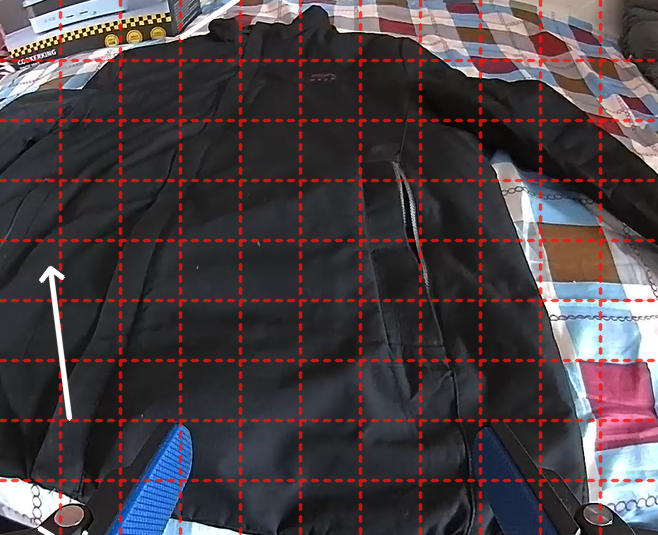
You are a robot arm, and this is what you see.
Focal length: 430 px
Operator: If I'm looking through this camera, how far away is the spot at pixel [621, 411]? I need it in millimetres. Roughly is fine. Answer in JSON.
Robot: {"result_mm": 226}
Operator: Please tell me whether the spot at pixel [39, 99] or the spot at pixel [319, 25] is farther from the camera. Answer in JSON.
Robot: {"result": "spot at pixel [319, 25]"}
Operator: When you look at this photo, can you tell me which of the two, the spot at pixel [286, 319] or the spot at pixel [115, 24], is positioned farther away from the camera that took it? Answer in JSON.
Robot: {"result": "spot at pixel [115, 24]"}
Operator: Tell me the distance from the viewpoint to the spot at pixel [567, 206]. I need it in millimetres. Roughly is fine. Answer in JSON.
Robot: {"result_mm": 371}
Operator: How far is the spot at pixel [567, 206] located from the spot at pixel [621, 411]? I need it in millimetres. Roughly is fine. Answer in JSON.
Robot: {"result_mm": 215}
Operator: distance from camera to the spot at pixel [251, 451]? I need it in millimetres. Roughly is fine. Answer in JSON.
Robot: {"result_mm": 184}
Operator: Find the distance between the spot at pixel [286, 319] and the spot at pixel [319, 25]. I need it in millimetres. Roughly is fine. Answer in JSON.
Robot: {"result_mm": 503}
